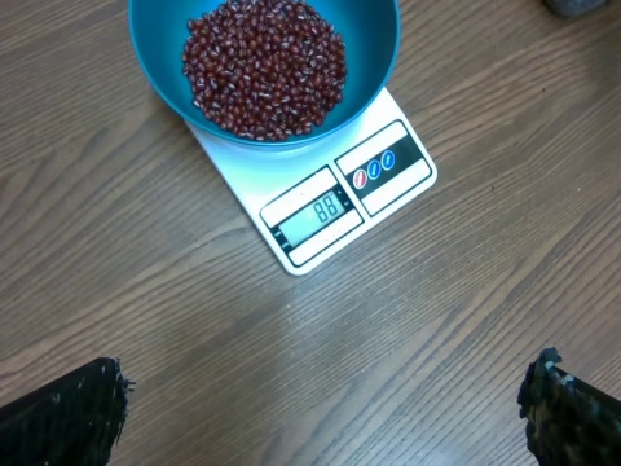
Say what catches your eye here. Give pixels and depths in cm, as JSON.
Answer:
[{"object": "scale", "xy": [329, 209], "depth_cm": 33.6}, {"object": "blue bowl", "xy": [374, 40], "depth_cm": 29.6}]

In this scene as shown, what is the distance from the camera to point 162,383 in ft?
1.071

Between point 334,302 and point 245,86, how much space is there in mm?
180

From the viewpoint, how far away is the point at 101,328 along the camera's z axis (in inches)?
12.89

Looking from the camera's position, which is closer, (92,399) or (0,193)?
(92,399)

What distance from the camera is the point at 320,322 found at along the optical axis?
342mm

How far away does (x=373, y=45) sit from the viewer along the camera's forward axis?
0.976 feet

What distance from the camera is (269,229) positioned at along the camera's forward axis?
328mm

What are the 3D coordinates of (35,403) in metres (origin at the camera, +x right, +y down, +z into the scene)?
(-0.046, 0.028, 0.072)

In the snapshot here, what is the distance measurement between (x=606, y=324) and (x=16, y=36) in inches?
22.04

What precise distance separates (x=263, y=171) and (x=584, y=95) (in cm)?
31.7

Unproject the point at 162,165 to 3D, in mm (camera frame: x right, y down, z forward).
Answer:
(-119, -55, 346)

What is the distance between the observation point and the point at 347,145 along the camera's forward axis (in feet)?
1.109

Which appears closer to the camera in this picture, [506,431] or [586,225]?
[506,431]

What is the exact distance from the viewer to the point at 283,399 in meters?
0.333

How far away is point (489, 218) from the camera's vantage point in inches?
14.40

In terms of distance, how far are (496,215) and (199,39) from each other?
28.2 centimetres
